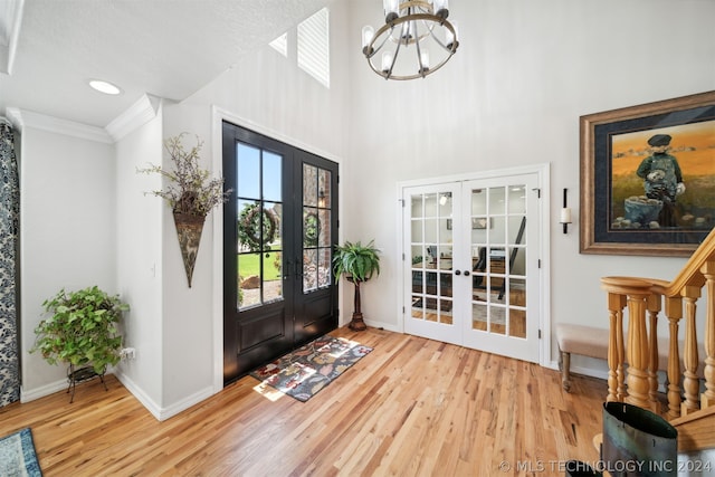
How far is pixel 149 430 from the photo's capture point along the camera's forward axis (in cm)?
188

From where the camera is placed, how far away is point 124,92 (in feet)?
6.22

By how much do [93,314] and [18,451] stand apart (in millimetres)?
898

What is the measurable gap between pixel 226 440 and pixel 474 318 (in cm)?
274

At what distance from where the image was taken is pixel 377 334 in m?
3.66

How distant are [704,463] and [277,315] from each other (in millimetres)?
2965

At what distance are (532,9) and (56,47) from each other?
13.4 ft

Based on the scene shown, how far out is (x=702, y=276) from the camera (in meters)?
1.17

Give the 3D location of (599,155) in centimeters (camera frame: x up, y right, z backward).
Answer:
(80, 234, -253)

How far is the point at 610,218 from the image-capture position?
2492 millimetres

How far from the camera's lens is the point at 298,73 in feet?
10.5

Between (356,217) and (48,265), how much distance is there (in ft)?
10.8

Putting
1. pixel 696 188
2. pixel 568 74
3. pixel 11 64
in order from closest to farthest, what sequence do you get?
pixel 11 64 < pixel 696 188 < pixel 568 74

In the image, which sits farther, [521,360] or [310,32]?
[310,32]

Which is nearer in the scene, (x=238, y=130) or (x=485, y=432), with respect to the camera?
(x=485, y=432)

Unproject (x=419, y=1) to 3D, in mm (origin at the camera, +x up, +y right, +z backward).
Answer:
(1567, 410, -1731)

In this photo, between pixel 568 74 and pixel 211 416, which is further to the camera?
pixel 568 74

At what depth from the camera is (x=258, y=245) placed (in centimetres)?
271

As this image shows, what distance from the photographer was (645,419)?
1135mm

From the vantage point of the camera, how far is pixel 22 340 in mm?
2193

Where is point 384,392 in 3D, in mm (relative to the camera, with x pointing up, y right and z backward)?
(-1375, 244, -2334)

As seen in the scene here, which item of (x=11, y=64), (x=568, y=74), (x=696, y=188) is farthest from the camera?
(x=568, y=74)

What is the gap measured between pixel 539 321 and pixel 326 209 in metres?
2.85
